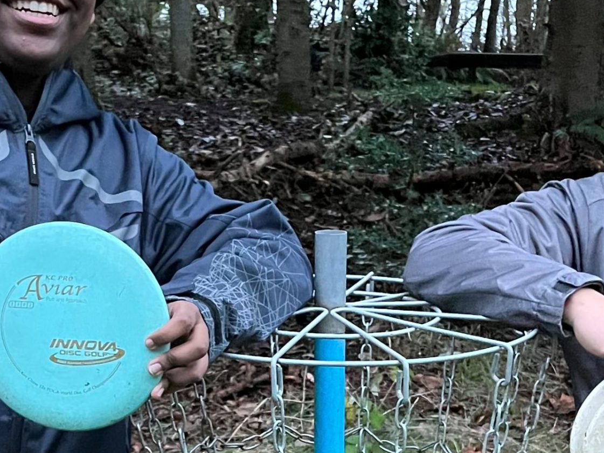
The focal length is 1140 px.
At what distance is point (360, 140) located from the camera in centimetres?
797

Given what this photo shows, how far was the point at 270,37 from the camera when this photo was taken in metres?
14.9

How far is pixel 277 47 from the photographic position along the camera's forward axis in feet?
34.6

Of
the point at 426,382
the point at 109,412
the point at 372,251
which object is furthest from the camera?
the point at 372,251

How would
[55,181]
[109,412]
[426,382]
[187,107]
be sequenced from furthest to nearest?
[187,107], [426,382], [55,181], [109,412]

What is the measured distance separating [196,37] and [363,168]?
8818 millimetres

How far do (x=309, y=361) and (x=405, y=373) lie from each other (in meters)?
0.14

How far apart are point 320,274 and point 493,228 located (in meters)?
0.30

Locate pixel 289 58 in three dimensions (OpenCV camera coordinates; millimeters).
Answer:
(-113, -1515, 10392)

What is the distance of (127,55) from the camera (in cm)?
1366

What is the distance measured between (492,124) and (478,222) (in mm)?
7883

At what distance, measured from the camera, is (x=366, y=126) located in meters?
8.71

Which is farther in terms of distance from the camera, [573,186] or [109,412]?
[573,186]

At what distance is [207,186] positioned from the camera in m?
2.06

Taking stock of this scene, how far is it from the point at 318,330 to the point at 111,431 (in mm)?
388

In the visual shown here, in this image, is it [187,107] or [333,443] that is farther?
[187,107]

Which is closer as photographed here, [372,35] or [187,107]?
[187,107]

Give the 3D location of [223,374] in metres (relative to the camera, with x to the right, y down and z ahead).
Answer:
(-0.38, 0.72, 5.48)

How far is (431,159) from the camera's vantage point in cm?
781

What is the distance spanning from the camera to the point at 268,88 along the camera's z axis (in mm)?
12146

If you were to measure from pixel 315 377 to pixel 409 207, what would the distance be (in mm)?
5131

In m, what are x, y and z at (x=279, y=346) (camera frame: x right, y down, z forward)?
(-0.04, 0.22, 2.07)

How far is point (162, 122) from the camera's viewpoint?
9.53m
